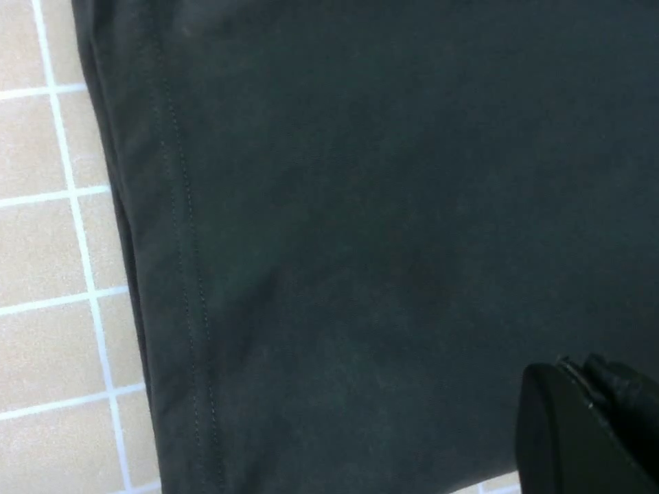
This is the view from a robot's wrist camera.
Q1. What is the Euclidean distance between the shirt near <376, 206> and the spot at <629, 83> (m)?
A1. Approximately 0.134 m.

Q2. If I'm looking through this camera, how far away is the shirt near <376, 206> (m)?
A2. Estimated at 0.261 m.

Q3. distance from camera to the spot at <454, 27> (m)?
A3. The depth is 0.267 m.

Q4. Estimate the camera's range to the spot at <145, 121>. Use m.
A4. Close to 0.239 m.

Q5. Compare the depth of the spot at <629, 83> and the spot at <40, 396>. Which is farther?
A5. The more distant is the spot at <629, 83>.

Q6. How far away does the spot at <296, 60> sit from the point where this was shot (m)?
A6. 0.254 m from the camera.

Q7. How far back from the lens is the spot at <137, 77> (m)?
A7. About 0.239 m from the camera.

